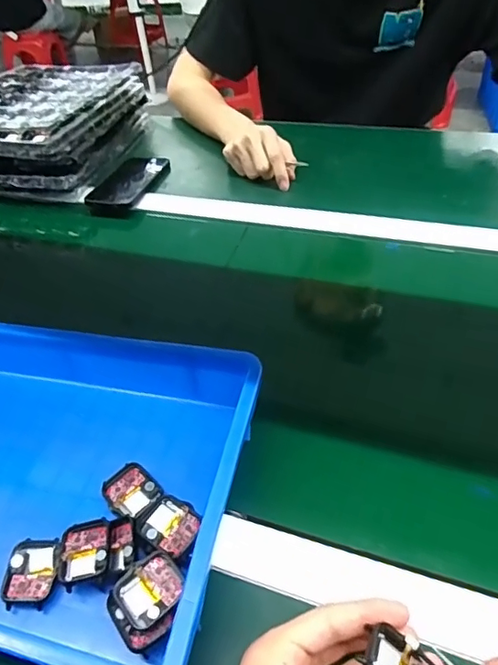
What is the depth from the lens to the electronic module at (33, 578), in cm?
36.9
